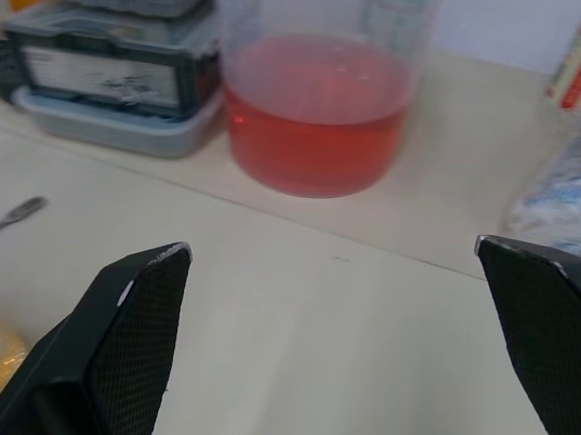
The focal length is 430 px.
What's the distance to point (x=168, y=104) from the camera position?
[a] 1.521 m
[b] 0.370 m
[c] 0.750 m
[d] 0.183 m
b
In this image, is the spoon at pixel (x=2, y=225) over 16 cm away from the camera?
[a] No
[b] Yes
b
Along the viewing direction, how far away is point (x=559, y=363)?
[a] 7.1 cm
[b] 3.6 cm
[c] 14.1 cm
a
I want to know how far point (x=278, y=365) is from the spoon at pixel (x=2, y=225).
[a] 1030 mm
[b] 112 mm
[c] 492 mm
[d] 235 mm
d
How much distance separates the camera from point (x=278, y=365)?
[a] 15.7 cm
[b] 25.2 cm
b
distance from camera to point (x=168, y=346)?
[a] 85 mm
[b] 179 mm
a
